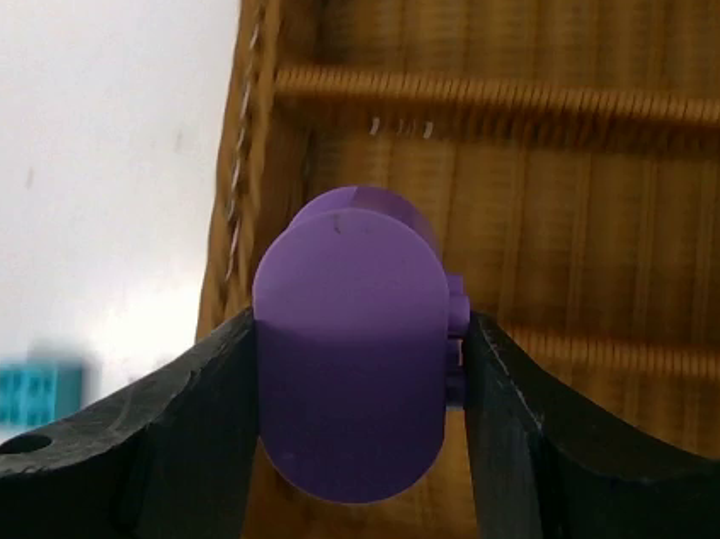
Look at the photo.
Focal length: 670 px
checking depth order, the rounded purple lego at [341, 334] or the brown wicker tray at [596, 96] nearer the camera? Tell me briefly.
The rounded purple lego.
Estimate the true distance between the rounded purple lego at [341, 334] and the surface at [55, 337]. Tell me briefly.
Straight line: 0.243m.
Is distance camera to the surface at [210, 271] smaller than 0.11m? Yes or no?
No.
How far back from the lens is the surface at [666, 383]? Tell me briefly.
Approximately 0.270m.
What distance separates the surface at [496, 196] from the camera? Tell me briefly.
Somewhere near 0.284m.
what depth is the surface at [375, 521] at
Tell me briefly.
0.287m from the camera.
